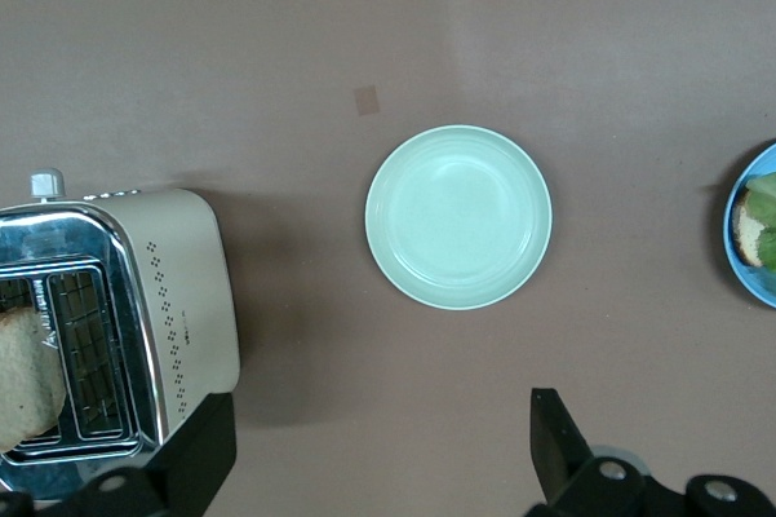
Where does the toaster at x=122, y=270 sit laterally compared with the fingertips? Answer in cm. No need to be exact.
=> left 22
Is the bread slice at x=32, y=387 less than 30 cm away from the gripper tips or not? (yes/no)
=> no
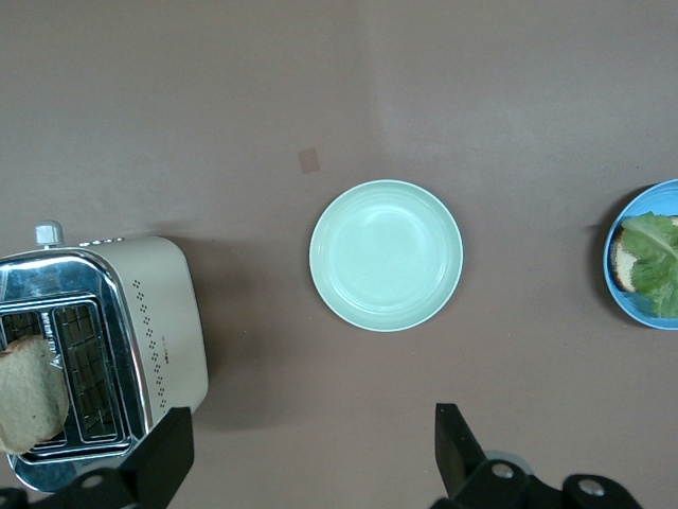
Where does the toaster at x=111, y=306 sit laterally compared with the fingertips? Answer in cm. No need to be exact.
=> left 21
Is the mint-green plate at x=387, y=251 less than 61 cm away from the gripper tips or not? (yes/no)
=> yes
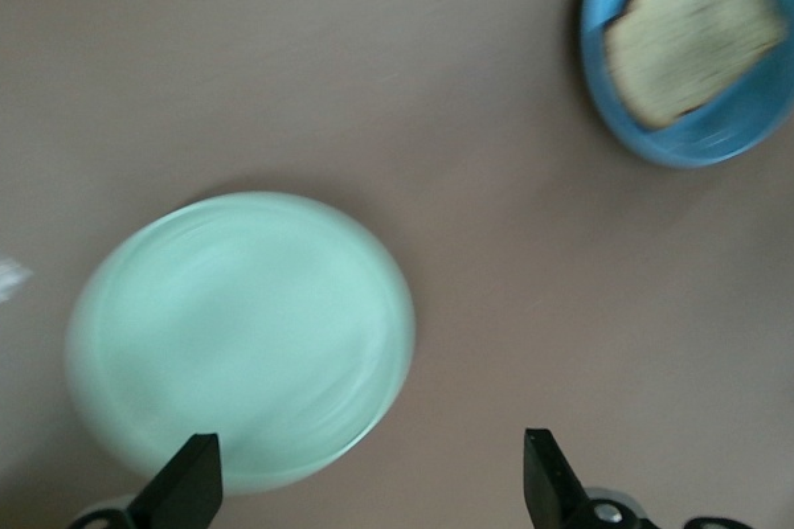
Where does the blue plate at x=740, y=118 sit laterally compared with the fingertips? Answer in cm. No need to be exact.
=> right 26
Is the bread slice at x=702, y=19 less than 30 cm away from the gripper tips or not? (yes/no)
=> no
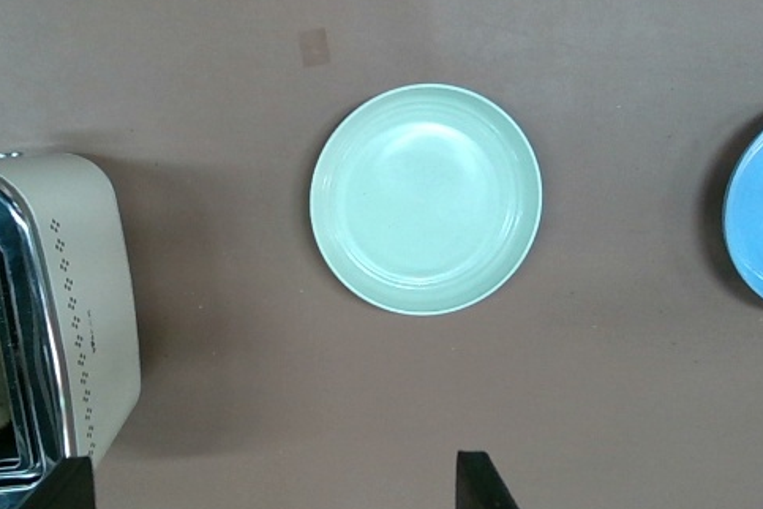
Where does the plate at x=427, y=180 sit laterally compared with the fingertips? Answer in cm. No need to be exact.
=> right 11
